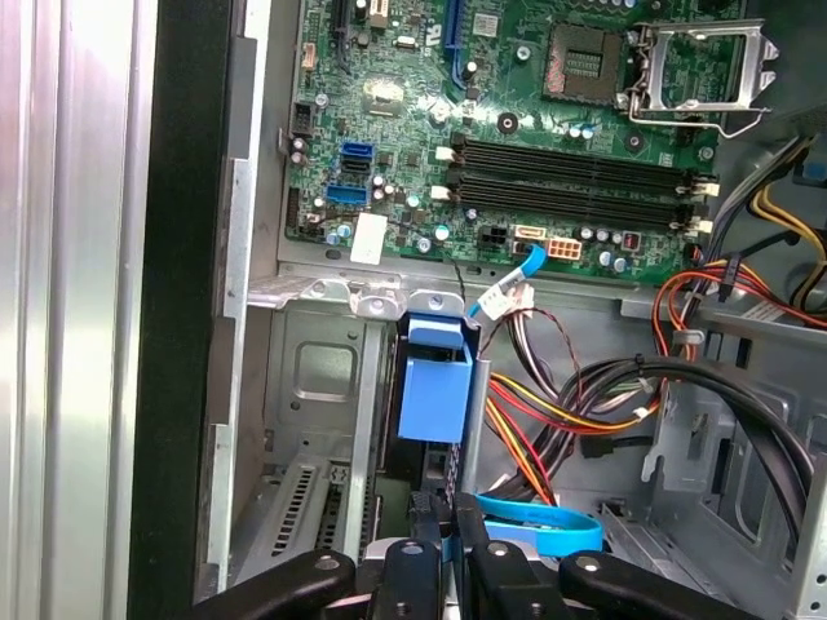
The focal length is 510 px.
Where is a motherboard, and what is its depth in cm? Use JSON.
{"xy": [467, 122], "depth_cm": 28.5}
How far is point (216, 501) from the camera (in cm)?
15.2
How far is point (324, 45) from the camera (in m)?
0.278
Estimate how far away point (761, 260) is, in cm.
31.6
